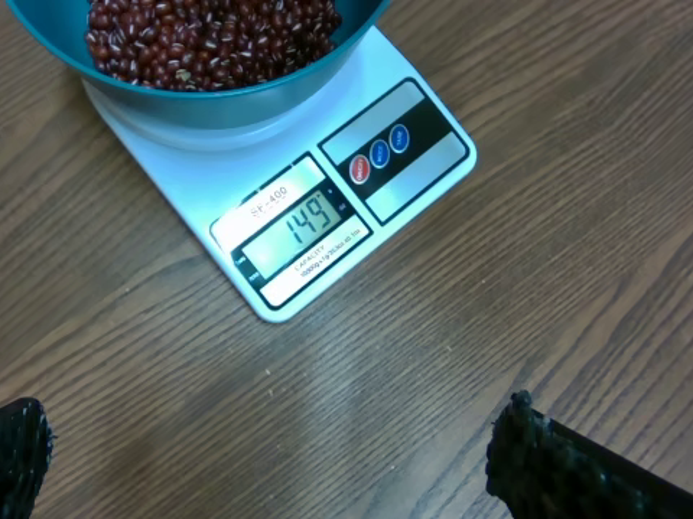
how far do the fingers have to go forward to get to the display near (303, 224)
Roughly is fine. Spell it out.
Six inches.
Along the approach direction, how far must the gripper still advance to reach the white scale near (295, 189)? Roughly is fine. Spell it out.
Seven inches.
Test item: indicate whether the display near (303, 224) is located left or right of the gripper.
Right.
